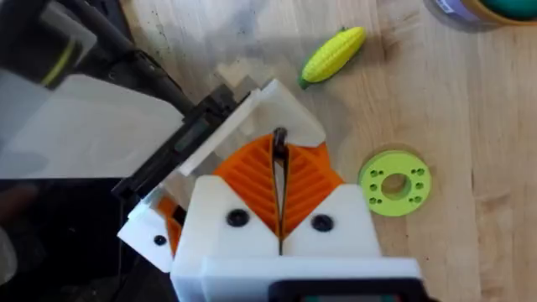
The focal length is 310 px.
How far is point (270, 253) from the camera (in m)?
0.129
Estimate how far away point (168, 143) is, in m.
0.202
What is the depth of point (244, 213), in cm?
15.2
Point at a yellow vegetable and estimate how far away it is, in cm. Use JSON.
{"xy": [336, 51], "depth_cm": 33.8}
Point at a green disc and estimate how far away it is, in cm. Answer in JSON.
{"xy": [392, 202], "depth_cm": 39.9}
